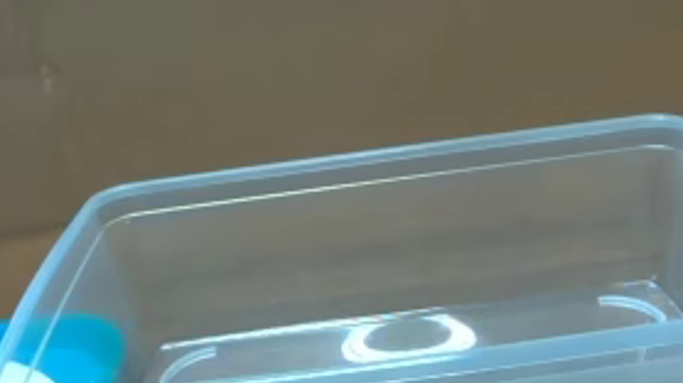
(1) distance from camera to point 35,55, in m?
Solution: Around 0.56 m.
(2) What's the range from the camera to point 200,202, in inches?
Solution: Around 16 in.
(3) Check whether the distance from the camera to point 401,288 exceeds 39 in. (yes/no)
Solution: No.
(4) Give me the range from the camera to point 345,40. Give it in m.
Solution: Around 0.57 m.
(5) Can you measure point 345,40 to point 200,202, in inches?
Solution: Around 8 in.
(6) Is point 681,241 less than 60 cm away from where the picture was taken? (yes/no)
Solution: Yes.
